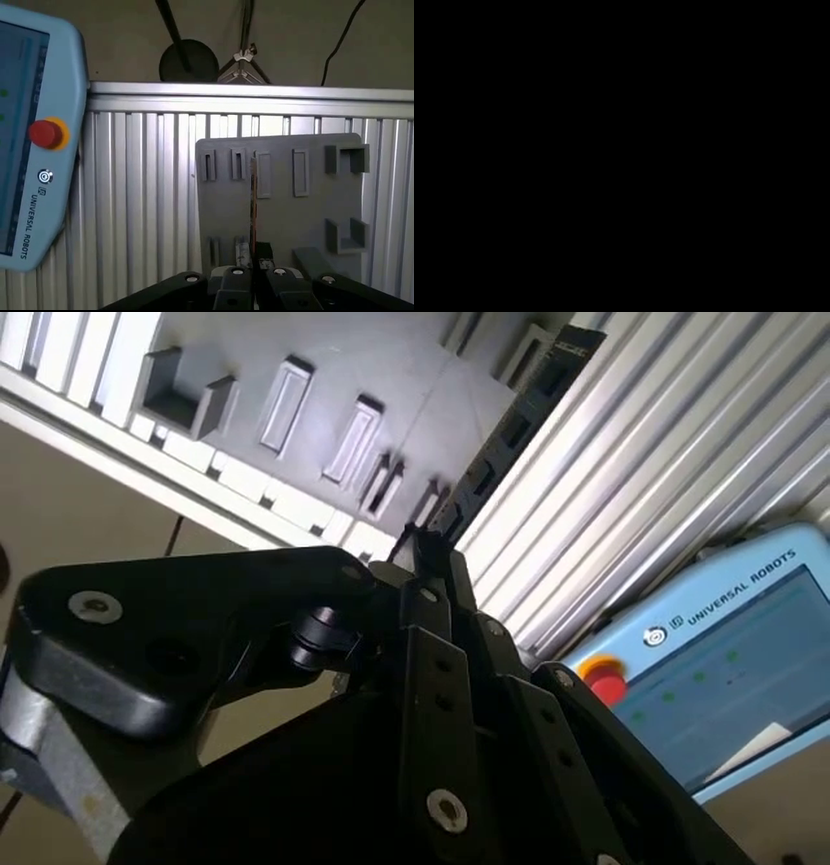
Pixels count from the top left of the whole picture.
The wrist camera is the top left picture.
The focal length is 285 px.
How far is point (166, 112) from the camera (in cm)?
35.4
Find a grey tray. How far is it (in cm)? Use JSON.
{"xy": [286, 222], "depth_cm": 35.8}
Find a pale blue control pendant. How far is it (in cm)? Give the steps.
Pixel: (28, 143)
Opposite edges: (44, 14), (44, 255)
Apparent span = 255 - 14 = 241 px
Actual span ≈ 27.1 cm
Depth = focal length × actual span / apparent span = 285 × 27.1 / 241 = 32.0 cm
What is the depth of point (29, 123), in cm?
31.5
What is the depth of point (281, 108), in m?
0.354
